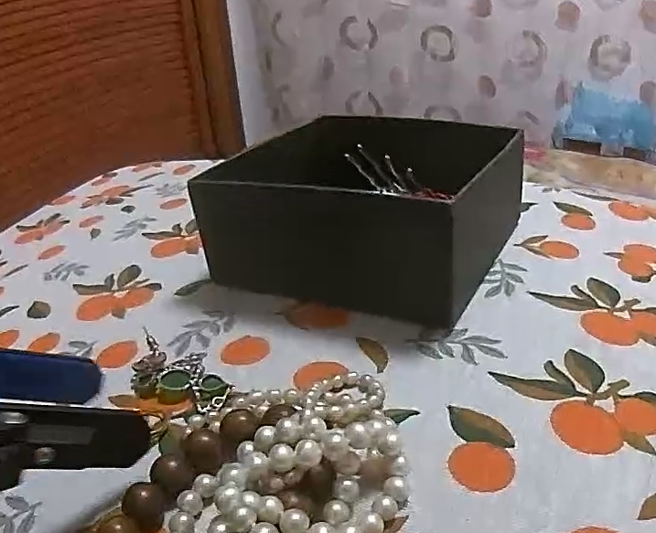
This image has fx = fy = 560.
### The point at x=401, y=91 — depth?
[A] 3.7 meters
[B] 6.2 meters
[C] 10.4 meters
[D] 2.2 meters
[D] 2.2 meters

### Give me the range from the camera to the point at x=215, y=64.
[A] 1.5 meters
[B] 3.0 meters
[A] 1.5 meters

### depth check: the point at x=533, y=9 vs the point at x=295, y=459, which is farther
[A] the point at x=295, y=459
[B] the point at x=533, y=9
[B] the point at x=533, y=9

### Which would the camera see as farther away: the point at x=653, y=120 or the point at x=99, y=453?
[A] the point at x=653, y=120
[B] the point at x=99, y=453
[A] the point at x=653, y=120

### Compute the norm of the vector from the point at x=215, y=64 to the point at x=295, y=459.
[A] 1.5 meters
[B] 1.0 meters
[A] 1.5 meters

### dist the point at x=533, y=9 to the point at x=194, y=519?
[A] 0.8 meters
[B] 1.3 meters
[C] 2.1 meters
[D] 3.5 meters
[C] 2.1 meters

